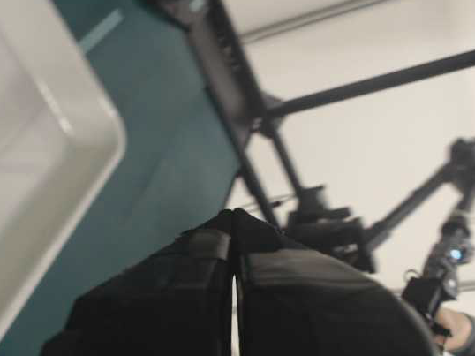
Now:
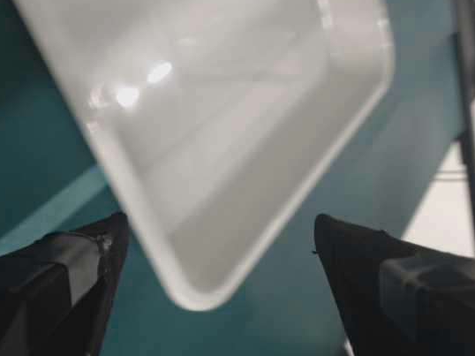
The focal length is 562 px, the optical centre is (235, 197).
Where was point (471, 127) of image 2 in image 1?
[248, 163]
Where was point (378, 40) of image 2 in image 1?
[104, 114]
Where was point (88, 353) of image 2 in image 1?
on the gripper
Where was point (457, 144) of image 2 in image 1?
[241, 179]
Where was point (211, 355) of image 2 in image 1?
out of view
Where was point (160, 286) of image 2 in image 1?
out of view
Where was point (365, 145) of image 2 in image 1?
[129, 205]
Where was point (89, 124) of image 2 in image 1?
out of view
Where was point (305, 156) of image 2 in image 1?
[46, 233]
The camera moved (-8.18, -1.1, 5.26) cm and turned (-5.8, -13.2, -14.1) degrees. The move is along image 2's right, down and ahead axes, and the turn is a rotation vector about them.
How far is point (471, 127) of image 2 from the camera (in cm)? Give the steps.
In image 1: (248, 163)
Lens distortion: small
Without the rotation = (248, 163) rotated by (5.8, 13.2, 14.1) degrees = (396, 124)
Parallax in x = 396 − 471 = -75 px
Pixels from centre = 396 − 235 = 161 px
Depth = (focal length × move right − pixels from centre × move ahead) ÷ parallax = (562 × (-8.18) − 161 × 5.26) ÷ (-75) = (-4597.16 − 846.86) ÷ (-75) = -5444.02 ÷ (-75) = 72.6 cm
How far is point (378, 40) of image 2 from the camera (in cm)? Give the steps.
In image 1: (104, 114)
Lens distortion: small
Without the rotation = (104, 114) rotated by (5.8, 13.2, 14.1) degrees = (264, 44)
Parallax in x = 264 − 378 = -114 px
Pixels from centre = 264 − 235 = 29 px
Depth = (focal length × move right − pixels from centre × move ahead) ÷ parallax = (562 × (-8.18) − 29 × 5.26) ÷ (-114) = (-4597.16 − 152.54) ÷ (-114) = -4749.7 ÷ (-114) = 41.7 cm
